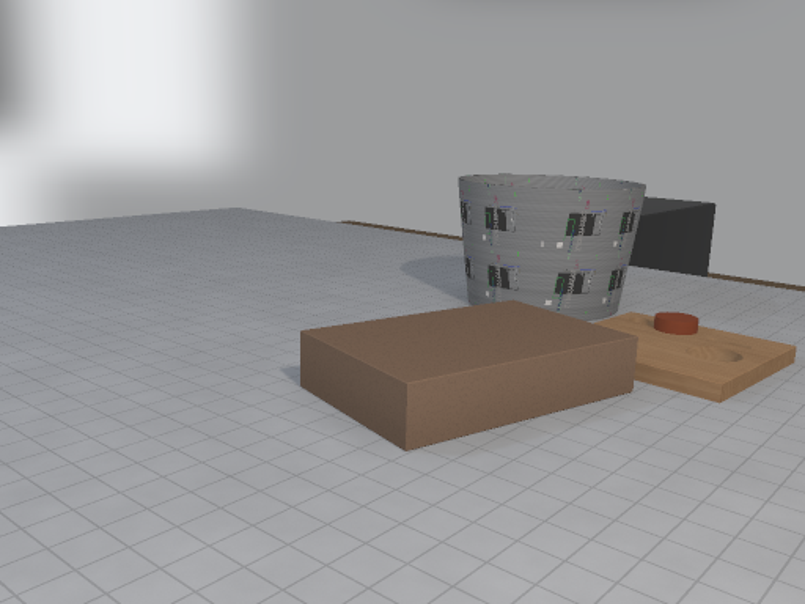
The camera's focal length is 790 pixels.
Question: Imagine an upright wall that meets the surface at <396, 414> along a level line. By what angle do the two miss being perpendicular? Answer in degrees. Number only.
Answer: 90

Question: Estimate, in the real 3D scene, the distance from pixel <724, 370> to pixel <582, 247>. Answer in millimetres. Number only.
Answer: 228

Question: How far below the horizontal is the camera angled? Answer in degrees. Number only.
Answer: 13

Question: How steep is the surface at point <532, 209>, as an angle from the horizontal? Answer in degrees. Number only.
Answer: 83

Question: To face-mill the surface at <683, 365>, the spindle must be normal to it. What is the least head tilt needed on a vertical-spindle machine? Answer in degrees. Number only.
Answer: 1

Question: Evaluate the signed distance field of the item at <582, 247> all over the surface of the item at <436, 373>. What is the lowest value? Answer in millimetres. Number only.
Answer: 109

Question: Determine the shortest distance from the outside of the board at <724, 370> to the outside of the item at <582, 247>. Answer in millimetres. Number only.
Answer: 35

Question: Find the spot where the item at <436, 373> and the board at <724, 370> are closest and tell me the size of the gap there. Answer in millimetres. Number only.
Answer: 10

